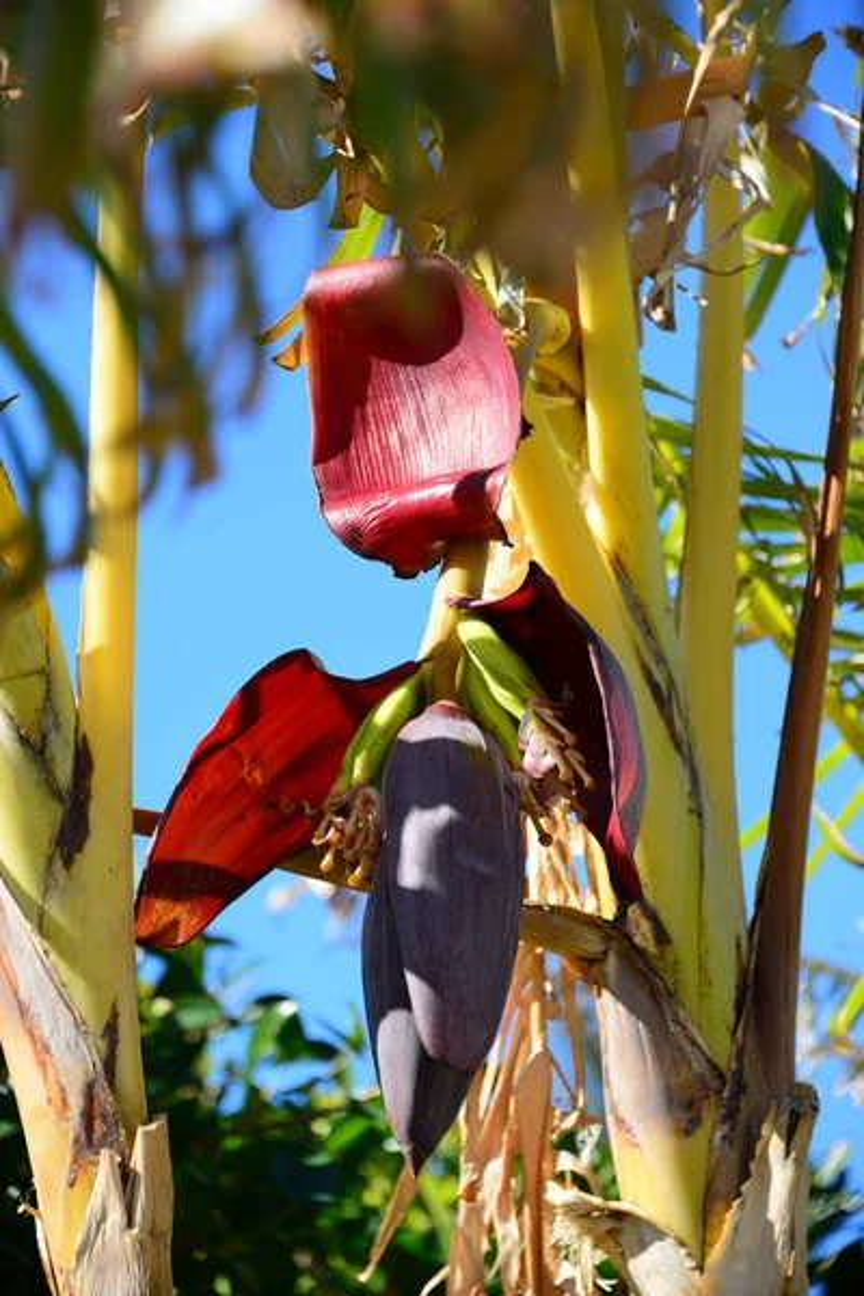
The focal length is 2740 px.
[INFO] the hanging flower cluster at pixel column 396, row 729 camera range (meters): 1.561
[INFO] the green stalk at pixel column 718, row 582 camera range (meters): 2.020
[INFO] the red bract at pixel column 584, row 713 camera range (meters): 1.549
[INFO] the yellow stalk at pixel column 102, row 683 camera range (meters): 1.683
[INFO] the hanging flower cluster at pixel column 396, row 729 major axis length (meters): 0.520
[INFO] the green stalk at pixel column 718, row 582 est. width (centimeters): 3.8
